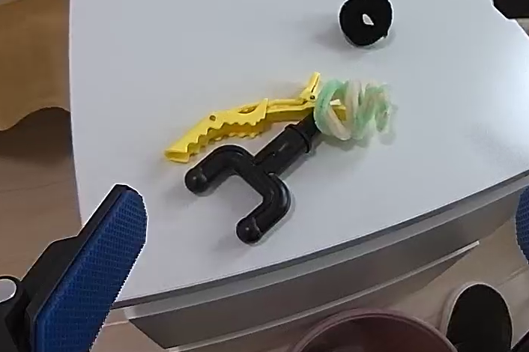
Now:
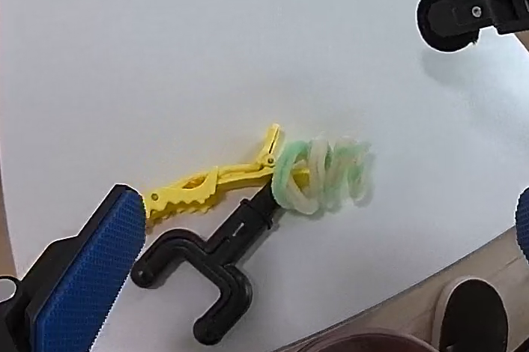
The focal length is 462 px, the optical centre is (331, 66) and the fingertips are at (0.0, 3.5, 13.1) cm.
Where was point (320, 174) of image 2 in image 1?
[354, 107]
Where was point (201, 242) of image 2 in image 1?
[250, 156]
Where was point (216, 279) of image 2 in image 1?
[260, 188]
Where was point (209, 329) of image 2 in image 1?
[251, 228]
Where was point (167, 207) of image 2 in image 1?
[223, 127]
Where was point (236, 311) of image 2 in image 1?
[275, 214]
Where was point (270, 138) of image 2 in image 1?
[311, 82]
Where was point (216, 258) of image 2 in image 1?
[262, 168]
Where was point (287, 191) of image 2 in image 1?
[326, 117]
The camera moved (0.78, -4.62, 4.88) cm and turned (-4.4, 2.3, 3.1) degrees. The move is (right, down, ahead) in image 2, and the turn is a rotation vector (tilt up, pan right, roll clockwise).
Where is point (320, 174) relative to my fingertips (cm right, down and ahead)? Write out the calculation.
Match in image 1: (354, 107)
Lens distortion: small
Corrected for the turn = (354, 107) rotated by (4.4, -2.3, -3.1) degrees = (337, 71)
Shift in y = 71 − 174 = -103 px
Pixels from centre = 71 − 66 = 5 px
Depth = (focal length × move down − pixels from centre × move ahead) / shift = (462 × (-4.62) − 5 × 4.88) / (-103) = (-2134.44 − 24.4) / (-103) = -2158.84 / (-103) = 21.0 cm
Right of the camera = (x − centre x) × depth / focal length = (320 − 331) × 21.0 / 462 = -0.5 cm
Down from the camera = (y − centre y) × depth / focal length = (174 − 66) × 21.0 / 462 = 4.9 cm
Offset = (right, down, depth) − fingertips = (-0.5, 4.9, 21.0) − (0.0, 3.5, 13.1) = (-0.5, 1.4, 7.9) cm
Would the fingertips close on that exact spot? no
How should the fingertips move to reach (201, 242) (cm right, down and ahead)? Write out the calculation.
Match in image 1: (250, 156)
Lens distortion: too large to triangulate
Estimated depth ≈ 18.7 cm
Right of the camera ≈ -5.7 cm
Down from the camera ≈ 7.7 cm
Offset = (right, down, depth) − fingertips = (-5.7, 7.7, 18.7) − (0.0, 3.5, 13.1) = (-5.7, 4.2, 5.6) cm
Would the fingertips close on that exact spot? no
